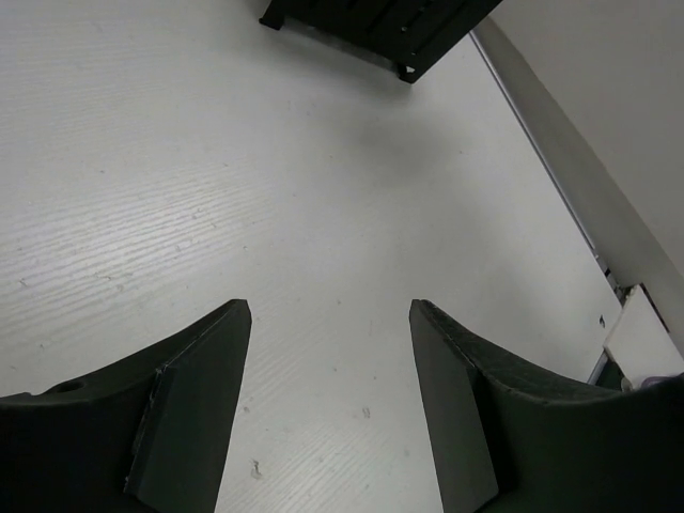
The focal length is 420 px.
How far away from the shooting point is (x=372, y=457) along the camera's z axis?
0.297 metres

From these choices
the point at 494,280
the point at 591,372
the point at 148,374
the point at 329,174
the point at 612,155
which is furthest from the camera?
the point at 612,155

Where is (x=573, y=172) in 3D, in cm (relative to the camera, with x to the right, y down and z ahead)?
(36.1, -14.2, 65.6)

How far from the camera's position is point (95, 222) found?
0.242 m

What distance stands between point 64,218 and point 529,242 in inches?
18.79

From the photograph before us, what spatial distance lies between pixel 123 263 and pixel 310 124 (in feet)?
0.652

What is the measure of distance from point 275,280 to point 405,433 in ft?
0.505

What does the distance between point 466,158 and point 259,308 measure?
0.328 metres

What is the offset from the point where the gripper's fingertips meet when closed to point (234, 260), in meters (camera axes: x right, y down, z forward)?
(-0.069, -0.018, 0.135)

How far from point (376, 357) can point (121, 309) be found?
18.3 centimetres

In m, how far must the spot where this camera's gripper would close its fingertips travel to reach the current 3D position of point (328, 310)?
0.166

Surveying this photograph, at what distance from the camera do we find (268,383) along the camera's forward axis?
0.271 m

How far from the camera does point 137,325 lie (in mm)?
237

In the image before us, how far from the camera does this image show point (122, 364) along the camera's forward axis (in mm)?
89

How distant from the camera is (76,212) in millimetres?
237

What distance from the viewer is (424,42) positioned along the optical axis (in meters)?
0.417

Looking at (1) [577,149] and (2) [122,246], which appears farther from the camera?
(1) [577,149]

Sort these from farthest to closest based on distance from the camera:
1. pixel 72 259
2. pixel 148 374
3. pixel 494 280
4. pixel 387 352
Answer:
pixel 494 280, pixel 387 352, pixel 72 259, pixel 148 374

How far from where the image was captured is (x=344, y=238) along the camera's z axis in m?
0.346

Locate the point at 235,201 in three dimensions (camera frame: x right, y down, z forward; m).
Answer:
(-0.078, -0.044, 0.299)

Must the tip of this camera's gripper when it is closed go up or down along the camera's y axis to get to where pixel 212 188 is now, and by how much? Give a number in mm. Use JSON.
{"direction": "up", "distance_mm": 68}

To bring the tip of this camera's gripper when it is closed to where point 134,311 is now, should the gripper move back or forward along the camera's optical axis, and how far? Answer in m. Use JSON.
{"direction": "forward", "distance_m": 0.089}

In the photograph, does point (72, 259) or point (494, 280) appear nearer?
point (72, 259)

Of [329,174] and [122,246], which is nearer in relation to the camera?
[122,246]

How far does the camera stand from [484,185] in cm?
49.7

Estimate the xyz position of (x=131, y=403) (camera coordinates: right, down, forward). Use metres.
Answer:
(-0.035, 0.023, 0.068)
